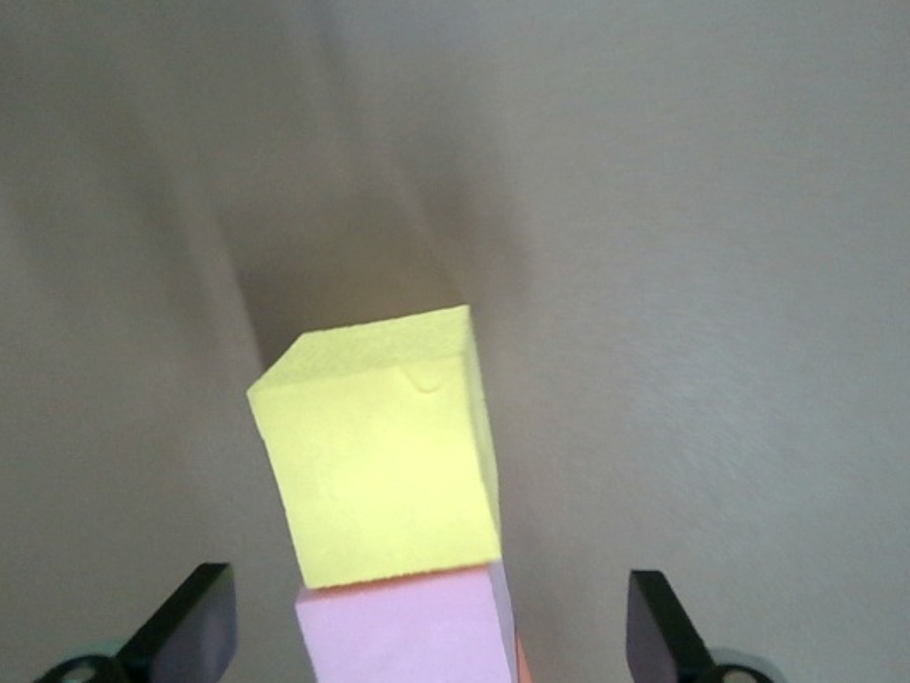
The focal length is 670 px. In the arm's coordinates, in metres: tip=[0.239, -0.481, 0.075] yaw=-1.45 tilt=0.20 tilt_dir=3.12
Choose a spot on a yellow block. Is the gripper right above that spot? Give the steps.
Yellow block: at (372, 420)
Spot straight below the gripper: (438, 560)
Offset right in the image: about -0.015 m
Offset up in the image: about 0.042 m
Image right, in the arm's axes = (cos(yaw), sin(yaw)) = (cos(-1.45), sin(-1.45)) = (0.121, -0.993)
Image up, in the arm's axes = (-sin(yaw), cos(yaw)) = (0.993, 0.121)
Move = offset right * image right + offset up * image up = -0.015 * (0.121, -0.993) + 0.042 * (0.993, 0.121) = (0.040, 0.020) m
New position = tip + move = (0.239, -0.481) + (0.040, 0.020) = (0.279, -0.461) m
Length of the move = sqrt(0.040^2 + 0.020^2) = 0.045 m
Lined up (within 0.02 m)? 0.045 >= 0.02, so no
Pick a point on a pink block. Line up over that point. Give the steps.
Pink block: at (413, 652)
Spot straight below the gripper: (438, 560)
Offset right in the image: about -0.009 m
Offset up in the image: about -0.030 m
Image right, in the arm's axes = (cos(yaw), sin(yaw)) = (cos(-1.45), sin(-1.45)) = (0.121, -0.993)
Image up, in the arm's axes = (-sin(yaw), cos(yaw)) = (0.993, 0.121)
Move = offset right * image right + offset up * image up = -0.009 * (0.121, -0.993) + (-0.030) * (0.993, 0.121) = (-0.031, 0.005) m
New position = tip + move = (0.239, -0.481) + (-0.031, 0.005) = (0.208, -0.476) m
Length of the move = sqrt((-0.031)^2 + 0.005^2) = 0.031 m
Lined up already (within 0.02 m)? 0.031 >= 0.02, so no
